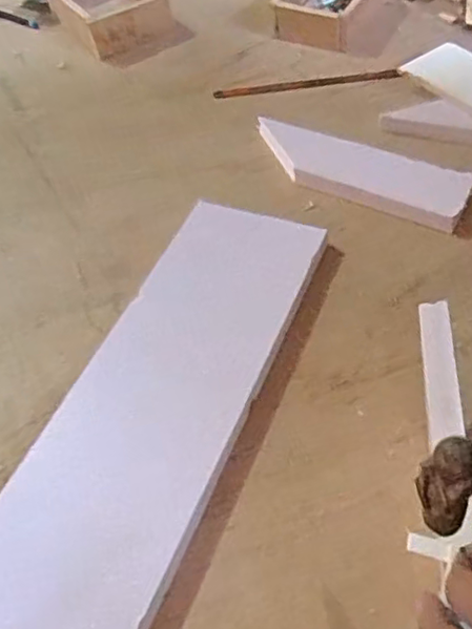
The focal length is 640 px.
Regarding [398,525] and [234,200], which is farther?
[234,200]

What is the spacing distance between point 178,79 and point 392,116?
0.832 ft

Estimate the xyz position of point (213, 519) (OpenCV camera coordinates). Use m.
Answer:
(-0.012, 0.124, 0.406)

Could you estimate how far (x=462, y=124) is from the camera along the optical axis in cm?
57.0

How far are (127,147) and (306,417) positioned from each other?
1.160 ft

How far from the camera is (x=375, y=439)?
1.385 ft

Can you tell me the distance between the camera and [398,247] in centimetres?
51.5

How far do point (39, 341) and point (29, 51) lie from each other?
0.430m

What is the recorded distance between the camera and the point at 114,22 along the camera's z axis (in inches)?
28.15

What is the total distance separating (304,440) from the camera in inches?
16.81

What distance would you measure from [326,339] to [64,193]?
29.5 cm

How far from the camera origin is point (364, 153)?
558 mm

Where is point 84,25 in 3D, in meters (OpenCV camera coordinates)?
(-0.174, -0.336, 0.734)

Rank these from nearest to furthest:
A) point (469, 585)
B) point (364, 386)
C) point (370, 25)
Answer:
point (469, 585) < point (364, 386) < point (370, 25)

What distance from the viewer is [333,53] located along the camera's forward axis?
0.684m

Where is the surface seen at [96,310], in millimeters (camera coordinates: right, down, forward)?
(-108, -5, 515)

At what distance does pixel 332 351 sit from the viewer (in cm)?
46.5

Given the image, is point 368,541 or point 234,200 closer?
point 368,541

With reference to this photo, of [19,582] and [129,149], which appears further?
[129,149]

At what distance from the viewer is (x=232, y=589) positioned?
382 mm

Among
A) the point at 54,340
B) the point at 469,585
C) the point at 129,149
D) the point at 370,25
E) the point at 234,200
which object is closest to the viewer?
the point at 469,585

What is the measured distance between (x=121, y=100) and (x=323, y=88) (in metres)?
0.220
